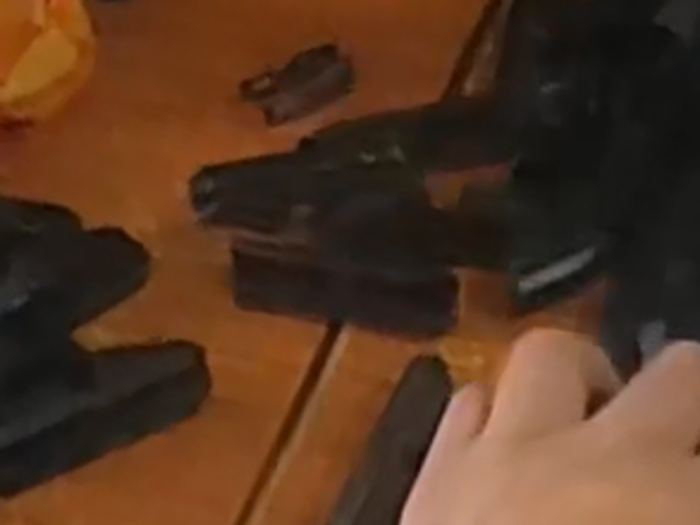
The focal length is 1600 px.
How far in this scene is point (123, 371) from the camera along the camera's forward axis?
47.7 cm

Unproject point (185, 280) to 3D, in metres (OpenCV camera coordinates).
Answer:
(-0.054, 0.006, 0.524)

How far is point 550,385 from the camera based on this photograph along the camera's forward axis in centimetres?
39.8

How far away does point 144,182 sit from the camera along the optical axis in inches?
21.83

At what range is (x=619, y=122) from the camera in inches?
20.28

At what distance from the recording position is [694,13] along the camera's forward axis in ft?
1.73

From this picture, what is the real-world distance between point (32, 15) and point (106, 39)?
0.07m

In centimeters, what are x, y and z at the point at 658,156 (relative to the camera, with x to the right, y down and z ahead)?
(9.7, -3.4, 50.4)

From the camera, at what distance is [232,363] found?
498mm

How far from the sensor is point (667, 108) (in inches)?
20.18

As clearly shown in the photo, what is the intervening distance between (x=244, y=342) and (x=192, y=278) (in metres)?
0.03

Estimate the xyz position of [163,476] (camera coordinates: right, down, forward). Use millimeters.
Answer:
(-55, 63, 468)

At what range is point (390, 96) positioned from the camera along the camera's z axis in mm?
575

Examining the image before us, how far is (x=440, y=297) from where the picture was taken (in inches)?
19.49

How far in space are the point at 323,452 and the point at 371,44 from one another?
194 millimetres
